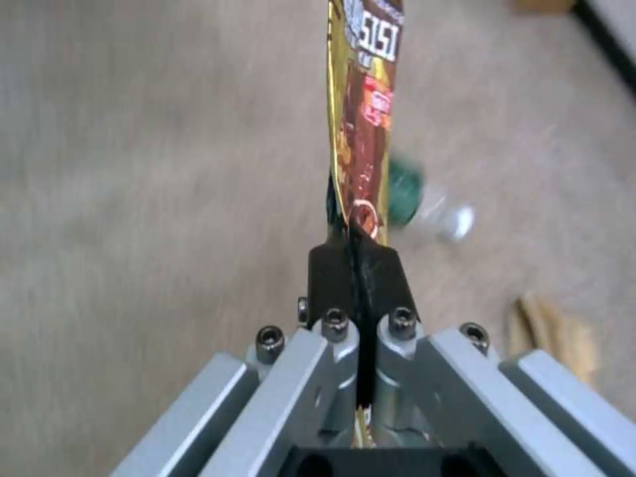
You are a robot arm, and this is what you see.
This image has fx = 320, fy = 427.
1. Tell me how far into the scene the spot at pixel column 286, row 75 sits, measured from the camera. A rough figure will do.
Approximately 51 cm
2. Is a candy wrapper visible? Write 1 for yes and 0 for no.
1
